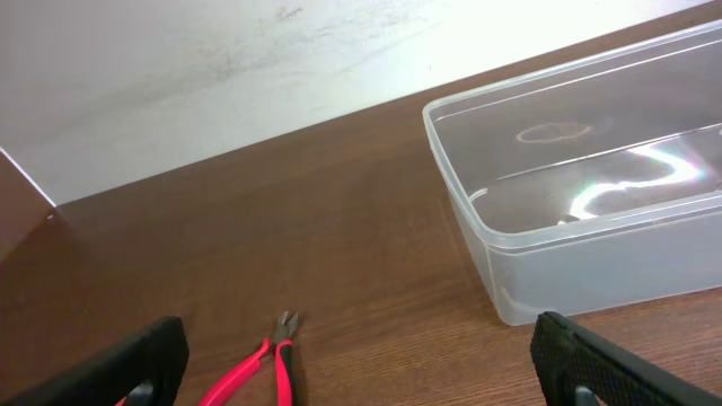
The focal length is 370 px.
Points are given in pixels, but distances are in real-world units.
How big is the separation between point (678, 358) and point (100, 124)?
734 mm

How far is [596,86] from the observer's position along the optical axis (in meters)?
0.32

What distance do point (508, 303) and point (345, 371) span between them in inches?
4.71

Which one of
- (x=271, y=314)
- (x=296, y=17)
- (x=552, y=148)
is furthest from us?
(x=296, y=17)

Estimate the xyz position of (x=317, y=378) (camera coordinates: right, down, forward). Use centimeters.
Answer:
(-3.2, 12.3, 25.7)

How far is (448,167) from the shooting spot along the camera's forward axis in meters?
0.24

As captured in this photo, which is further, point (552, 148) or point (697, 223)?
point (552, 148)

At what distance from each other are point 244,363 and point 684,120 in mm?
442

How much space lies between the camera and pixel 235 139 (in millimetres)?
615

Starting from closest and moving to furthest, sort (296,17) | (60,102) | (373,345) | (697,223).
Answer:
(697,223)
(373,345)
(296,17)
(60,102)

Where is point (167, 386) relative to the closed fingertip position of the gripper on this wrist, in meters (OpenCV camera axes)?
(-0.045, 0.009, -0.009)

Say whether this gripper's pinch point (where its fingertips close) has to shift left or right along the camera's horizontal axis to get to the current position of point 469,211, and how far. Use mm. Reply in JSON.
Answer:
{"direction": "right", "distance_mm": 63}

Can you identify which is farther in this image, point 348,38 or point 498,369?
point 348,38

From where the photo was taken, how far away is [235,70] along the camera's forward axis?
1.809ft

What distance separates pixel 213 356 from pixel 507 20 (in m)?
0.58

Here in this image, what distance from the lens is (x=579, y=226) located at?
0.19 m

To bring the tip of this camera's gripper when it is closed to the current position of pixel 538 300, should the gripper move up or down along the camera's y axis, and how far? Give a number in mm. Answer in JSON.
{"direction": "down", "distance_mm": 26}

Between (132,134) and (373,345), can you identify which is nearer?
(373,345)

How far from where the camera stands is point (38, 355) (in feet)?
1.16

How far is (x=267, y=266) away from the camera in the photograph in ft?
1.20

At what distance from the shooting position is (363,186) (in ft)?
1.41

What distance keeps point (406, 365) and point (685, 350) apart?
0.530ft

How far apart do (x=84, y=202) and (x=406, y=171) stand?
0.57 m

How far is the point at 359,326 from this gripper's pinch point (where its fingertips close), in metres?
0.20

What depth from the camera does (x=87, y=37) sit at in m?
0.51

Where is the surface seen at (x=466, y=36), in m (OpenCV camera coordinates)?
(0.157, -0.256, 0.557)

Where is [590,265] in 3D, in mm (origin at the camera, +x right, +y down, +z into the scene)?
(128, 35, 204)
